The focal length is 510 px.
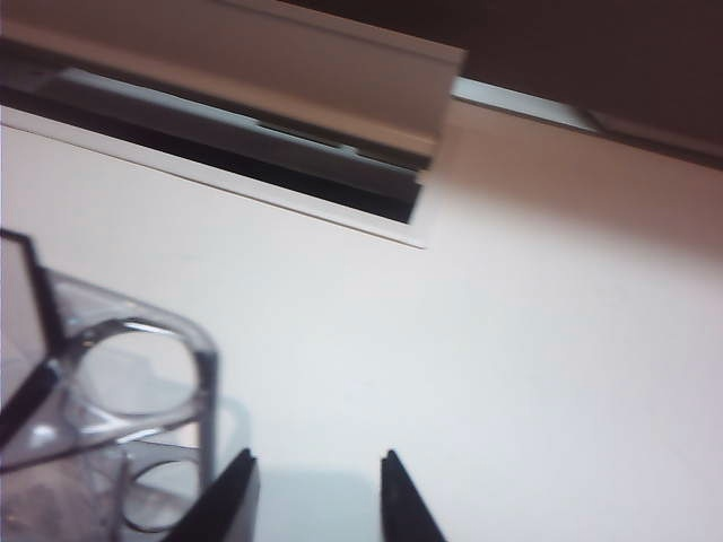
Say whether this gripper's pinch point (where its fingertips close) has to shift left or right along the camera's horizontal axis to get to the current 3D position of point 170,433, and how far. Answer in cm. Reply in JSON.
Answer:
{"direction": "left", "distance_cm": 6.3}

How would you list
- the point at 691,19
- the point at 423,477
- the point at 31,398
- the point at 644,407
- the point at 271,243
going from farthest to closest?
the point at 691,19
the point at 271,243
the point at 644,407
the point at 423,477
the point at 31,398

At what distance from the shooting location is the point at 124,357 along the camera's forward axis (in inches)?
8.10

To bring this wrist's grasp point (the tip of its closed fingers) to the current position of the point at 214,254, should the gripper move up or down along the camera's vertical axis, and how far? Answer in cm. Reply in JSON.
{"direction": "up", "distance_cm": 4.4}

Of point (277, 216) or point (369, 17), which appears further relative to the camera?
point (369, 17)

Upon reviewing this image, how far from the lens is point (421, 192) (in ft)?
0.973

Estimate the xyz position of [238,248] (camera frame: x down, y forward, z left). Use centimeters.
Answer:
(-1.0, 25.1, 6.3)

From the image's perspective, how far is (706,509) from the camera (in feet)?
0.640

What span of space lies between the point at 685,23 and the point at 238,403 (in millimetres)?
307

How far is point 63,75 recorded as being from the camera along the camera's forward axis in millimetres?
328

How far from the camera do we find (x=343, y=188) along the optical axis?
0.291 m

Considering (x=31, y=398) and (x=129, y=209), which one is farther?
(x=129, y=209)

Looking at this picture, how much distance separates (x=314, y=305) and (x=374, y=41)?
0.169 metres

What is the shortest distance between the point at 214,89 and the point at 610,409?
29.6cm

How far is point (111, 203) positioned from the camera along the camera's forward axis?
0.259m

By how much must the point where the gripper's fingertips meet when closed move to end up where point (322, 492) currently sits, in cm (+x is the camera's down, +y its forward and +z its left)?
(4.2, 8.6, 0.7)

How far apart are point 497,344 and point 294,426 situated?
3.84 inches

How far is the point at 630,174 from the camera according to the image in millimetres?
335

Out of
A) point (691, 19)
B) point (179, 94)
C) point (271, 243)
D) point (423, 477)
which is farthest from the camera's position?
point (179, 94)

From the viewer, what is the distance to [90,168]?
0.274m

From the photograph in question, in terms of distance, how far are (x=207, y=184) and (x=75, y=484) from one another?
0.158 meters

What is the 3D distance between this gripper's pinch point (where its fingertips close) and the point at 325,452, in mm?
100

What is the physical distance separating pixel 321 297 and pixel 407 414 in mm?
67

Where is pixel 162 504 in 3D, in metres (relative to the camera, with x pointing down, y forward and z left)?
(0.079, 0.173, 0.069)

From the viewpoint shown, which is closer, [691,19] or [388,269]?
[388,269]

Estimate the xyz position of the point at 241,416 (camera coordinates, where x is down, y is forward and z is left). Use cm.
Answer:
(5.6, 19.6, 4.8)

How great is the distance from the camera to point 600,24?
0.298 meters
